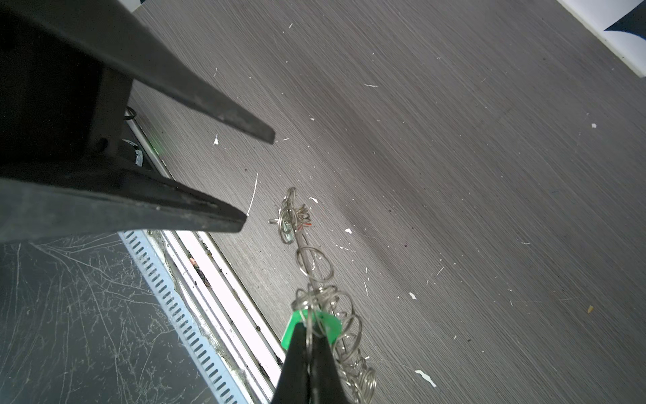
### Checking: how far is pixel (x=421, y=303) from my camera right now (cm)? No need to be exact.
35 cm

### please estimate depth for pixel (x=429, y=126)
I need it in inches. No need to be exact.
15 in

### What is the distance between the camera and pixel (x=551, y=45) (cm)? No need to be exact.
38 cm

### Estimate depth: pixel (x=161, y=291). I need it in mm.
387 mm

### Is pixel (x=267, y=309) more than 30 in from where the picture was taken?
no

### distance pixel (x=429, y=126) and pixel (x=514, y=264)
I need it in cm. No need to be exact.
24 cm

